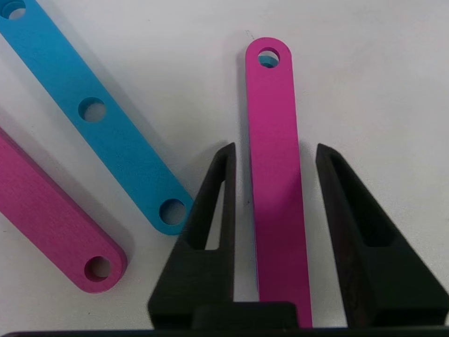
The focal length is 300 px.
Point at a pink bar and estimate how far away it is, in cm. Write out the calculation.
Location: (281, 255)
Opposite edges: (252, 185), (300, 181)
Span in pixels = √((300 − 252)² + (185 − 181)²) = 48 px
Actual span ≈ 2.0 cm
Distance = focal length × actual span / span in pixels = 300 × 2.0 / 48 = 12.5 cm
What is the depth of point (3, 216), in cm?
11.4
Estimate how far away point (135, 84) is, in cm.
12.9
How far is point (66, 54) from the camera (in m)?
0.120
